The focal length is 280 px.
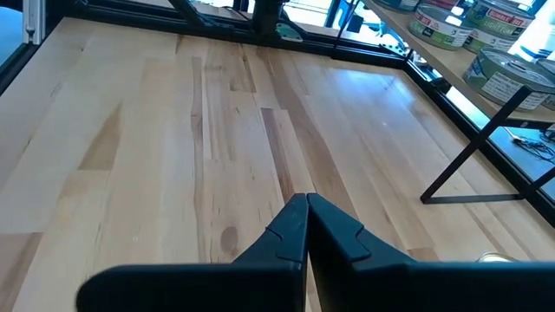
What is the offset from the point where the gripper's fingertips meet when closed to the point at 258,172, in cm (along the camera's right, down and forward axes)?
(-4.1, 0.1, 23.8)

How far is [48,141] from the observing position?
30.1 cm

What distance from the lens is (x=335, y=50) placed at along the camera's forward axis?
647 millimetres

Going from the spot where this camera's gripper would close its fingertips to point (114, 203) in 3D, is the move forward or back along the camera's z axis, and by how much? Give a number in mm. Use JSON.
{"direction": "forward", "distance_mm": 161}

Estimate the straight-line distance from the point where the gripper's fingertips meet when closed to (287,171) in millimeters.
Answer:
251

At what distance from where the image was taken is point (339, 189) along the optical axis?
36.1 centimetres

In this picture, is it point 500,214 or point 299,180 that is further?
point 500,214

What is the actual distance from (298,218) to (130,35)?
0.565 m

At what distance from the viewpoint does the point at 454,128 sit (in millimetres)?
555

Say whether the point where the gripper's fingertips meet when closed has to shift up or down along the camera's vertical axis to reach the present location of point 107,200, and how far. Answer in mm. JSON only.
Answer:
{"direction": "down", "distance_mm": 24}

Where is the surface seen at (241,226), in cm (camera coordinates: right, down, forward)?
(-4.3, 7.2, 28.7)

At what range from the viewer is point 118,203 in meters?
0.271

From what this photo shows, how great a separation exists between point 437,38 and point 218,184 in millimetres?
362

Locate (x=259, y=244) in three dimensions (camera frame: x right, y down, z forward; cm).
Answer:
(-0.6, 2.1, 6.6)

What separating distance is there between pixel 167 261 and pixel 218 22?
499 mm

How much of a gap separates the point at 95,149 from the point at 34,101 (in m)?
0.113

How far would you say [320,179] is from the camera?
0.363 meters

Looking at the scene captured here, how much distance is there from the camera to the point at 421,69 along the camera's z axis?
2.236 feet

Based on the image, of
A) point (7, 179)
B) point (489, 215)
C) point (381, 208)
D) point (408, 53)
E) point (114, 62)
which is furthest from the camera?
point (408, 53)

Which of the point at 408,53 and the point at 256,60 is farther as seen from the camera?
the point at 408,53

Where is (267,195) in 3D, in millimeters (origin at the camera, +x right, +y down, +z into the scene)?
(-18, 45, 324)

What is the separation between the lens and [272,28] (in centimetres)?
58.9

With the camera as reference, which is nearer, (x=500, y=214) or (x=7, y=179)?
(x=7, y=179)

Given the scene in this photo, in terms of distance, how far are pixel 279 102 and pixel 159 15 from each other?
1.055ft

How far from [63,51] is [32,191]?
0.890ft

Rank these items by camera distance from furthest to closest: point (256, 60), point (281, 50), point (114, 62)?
1. point (281, 50)
2. point (256, 60)
3. point (114, 62)

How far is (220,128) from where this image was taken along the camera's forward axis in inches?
15.18
